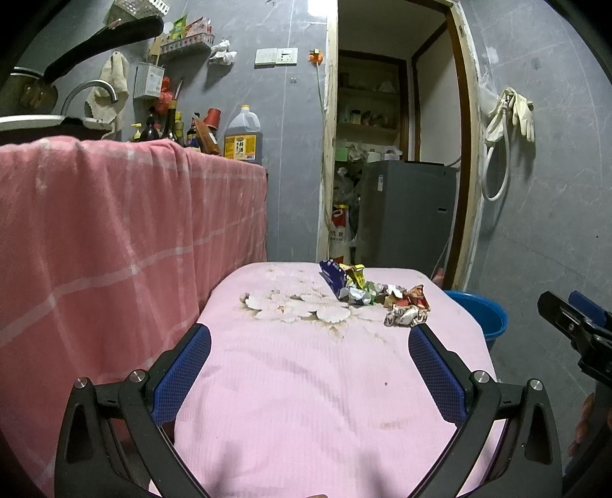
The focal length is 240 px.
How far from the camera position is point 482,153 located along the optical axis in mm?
772

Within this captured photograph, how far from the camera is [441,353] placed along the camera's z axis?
3.08 inches

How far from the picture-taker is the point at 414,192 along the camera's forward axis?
120.9cm

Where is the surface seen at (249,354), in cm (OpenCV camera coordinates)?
(-6.8, 11.4, 25.6)

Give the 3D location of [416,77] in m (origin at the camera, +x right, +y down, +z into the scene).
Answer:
(1.017, -1.679, 1.519)

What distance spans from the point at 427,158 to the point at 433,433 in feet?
6.463

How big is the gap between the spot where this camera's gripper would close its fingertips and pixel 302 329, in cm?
18.9

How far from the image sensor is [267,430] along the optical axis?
0.548 ft

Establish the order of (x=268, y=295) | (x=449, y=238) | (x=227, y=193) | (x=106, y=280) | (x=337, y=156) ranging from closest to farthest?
1. (x=106, y=280)
2. (x=268, y=295)
3. (x=227, y=193)
4. (x=449, y=238)
5. (x=337, y=156)

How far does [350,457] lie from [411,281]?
40.1 cm

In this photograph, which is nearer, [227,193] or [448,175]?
[227,193]

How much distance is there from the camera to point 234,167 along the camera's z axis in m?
0.460

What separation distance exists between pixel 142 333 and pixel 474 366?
1.318 ft

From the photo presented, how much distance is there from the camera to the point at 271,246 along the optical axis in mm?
943

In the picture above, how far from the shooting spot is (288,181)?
86.2 centimetres

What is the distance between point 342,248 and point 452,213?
90.2 centimetres

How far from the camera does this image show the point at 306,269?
524 mm

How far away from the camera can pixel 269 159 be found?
2.735 feet

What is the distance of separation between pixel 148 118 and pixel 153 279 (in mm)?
757

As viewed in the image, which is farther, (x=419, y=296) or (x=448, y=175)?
(x=448, y=175)

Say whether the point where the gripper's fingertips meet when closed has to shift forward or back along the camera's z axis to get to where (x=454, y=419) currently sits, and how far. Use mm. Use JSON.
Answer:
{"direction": "back", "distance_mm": 75}

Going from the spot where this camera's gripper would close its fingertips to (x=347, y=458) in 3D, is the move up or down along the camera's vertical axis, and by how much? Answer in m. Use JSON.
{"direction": "down", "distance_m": 0.133}

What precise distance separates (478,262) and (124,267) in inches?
50.04

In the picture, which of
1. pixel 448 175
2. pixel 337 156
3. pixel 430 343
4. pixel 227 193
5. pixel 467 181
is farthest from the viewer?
pixel 337 156

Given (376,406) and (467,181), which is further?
(467,181)

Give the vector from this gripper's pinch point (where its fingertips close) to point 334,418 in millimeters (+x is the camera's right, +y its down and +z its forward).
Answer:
(26, 115, 52)

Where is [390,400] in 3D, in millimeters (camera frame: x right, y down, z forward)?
(85, 144, 196)
